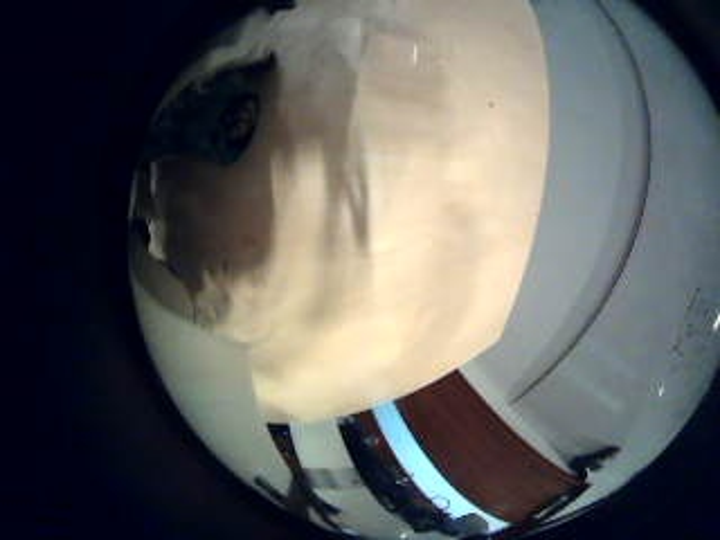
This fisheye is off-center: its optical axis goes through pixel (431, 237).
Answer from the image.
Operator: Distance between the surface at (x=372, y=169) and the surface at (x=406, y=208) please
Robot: 28 mm
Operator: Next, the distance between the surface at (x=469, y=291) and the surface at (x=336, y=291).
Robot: 116 mm
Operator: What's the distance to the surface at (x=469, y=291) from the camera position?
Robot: 156 mm
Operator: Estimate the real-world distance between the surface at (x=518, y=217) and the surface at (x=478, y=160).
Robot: 82 mm
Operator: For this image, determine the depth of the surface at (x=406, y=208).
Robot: 93 mm
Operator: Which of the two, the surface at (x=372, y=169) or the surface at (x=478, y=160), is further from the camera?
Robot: the surface at (x=478, y=160)
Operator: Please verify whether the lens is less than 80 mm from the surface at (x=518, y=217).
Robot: no
